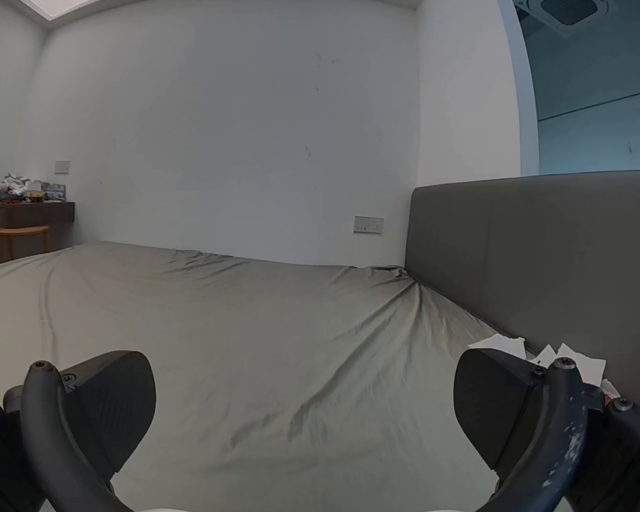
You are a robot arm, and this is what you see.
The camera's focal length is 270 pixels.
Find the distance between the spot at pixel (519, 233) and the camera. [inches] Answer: roughly 26.1 inches
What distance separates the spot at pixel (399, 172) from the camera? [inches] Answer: roughly 59.3 inches
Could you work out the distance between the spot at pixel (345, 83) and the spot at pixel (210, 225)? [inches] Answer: roughly 46.1 inches
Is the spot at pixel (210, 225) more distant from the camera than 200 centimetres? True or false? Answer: false
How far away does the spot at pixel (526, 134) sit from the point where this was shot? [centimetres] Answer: roughly 69.3 centimetres
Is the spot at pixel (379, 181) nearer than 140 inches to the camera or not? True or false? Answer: true
